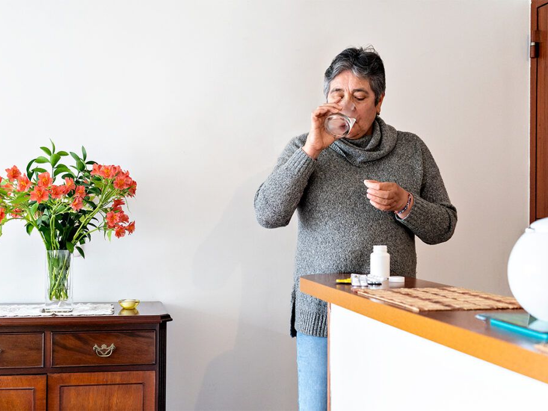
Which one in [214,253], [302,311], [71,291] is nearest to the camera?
[302,311]

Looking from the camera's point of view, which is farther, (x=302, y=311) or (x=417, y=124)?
(x=417, y=124)

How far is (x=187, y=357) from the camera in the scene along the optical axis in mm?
2457

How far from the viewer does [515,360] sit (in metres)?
0.74

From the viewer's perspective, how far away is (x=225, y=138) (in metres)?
2.50

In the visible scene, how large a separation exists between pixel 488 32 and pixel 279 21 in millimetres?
925

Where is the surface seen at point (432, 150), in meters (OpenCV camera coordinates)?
(0.68, -0.24, 2.71)

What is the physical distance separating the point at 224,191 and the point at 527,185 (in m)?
1.34

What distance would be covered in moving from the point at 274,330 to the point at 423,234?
100 centimetres

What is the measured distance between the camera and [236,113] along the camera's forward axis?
2513mm

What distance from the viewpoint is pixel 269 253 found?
2535mm

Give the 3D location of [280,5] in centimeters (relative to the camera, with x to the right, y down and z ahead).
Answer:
(3, -81, 257)

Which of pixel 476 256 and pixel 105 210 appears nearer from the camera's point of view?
pixel 105 210

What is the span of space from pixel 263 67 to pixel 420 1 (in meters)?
0.75

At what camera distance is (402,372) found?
1126 millimetres

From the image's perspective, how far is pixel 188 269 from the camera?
2.46 meters

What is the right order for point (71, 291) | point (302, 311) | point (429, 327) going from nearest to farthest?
point (429, 327) < point (302, 311) < point (71, 291)

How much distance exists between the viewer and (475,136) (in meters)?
2.74

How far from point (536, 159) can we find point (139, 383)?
6.23 feet

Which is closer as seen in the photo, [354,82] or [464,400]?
[464,400]

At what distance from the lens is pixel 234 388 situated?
249 centimetres

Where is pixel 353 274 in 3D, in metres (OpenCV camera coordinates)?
(0.19, 0.17, 1.55)

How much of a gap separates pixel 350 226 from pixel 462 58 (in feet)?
4.60
